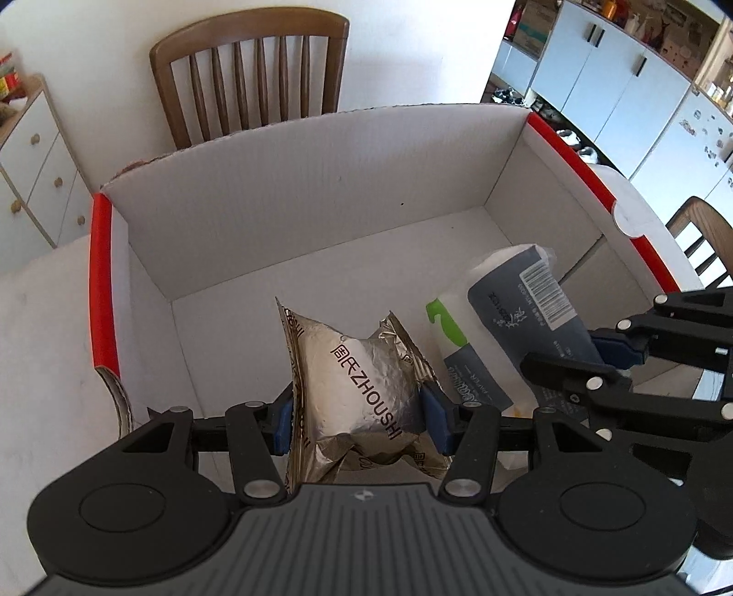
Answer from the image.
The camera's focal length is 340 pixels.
Operator: What depth does the camera see the surface at (335, 156) at? I need it in metres.
Robot: 0.178
Operator: What's the distance to the wooden chair @ (252, 25) from the camera position? I need it in metres.
Robot: 0.546
Operator: Check whether the distance from the camera to the open box @ (320, 183) exceeds 0.46 m. Answer yes or no.
Robot: No
Operator: Could you check which is nearer to the camera, the surface at (278, 35) or the foil packet @ (366, 380)?
Robot: foil packet @ (366, 380)
Operator: How far from the camera would you say the surface at (578, 130) is? I need it in metres.
Robot: 1.727
Operator: need distance the foil packet @ (366, 380) to the surface at (578, 130)
I need it in metres.
Robot: 2.453
